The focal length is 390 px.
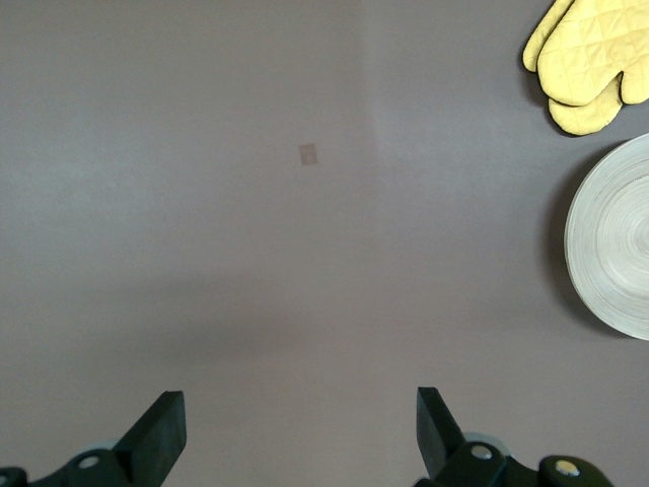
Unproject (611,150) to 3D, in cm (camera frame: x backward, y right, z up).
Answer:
(-57.5, 42.0, 14.4)

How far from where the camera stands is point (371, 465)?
62.5 cm

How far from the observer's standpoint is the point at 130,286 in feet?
1.965

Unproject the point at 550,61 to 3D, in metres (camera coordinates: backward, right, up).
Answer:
(-0.529, 0.303, 0.254)

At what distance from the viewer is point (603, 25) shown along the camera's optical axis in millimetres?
530

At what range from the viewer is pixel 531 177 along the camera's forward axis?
0.578m

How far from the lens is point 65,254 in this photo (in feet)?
1.951

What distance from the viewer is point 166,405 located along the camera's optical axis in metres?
0.137

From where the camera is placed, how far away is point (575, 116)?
1.808ft

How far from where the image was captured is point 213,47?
562 mm

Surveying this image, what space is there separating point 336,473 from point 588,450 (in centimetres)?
40.4

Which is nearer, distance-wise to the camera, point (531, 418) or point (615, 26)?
point (615, 26)

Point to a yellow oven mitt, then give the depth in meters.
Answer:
(589, 61), 0.530 meters

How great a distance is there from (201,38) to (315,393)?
0.556m

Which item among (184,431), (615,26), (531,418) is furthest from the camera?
(531,418)

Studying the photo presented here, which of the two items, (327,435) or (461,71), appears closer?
(461,71)

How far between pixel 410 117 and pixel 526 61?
0.584 feet

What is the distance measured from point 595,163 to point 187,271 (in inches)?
24.83
